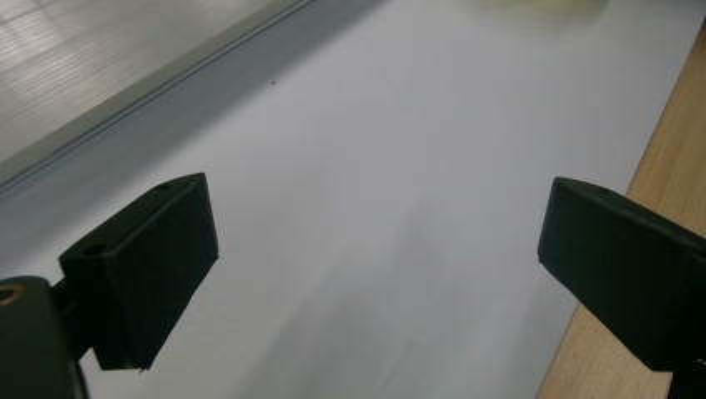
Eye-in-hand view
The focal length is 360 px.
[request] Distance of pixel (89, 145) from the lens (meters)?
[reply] 0.191 m.
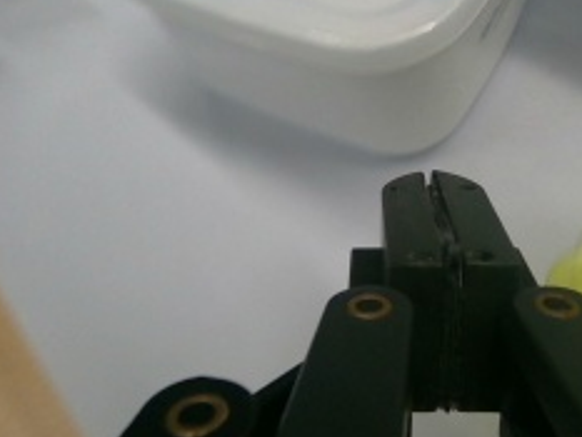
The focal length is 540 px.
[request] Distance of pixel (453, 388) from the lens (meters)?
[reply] 0.076 m.
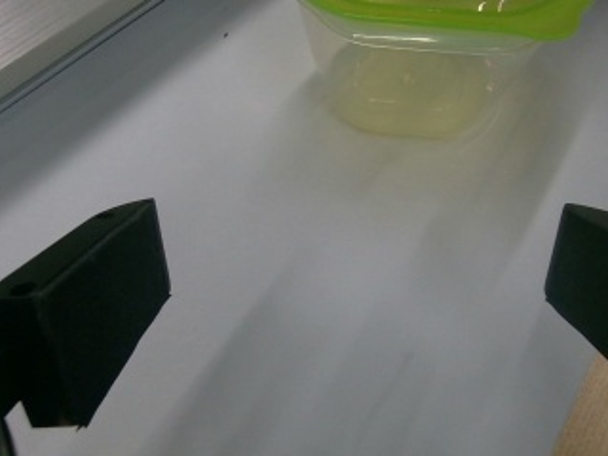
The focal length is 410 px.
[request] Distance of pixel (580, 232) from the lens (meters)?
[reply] 0.068 m.
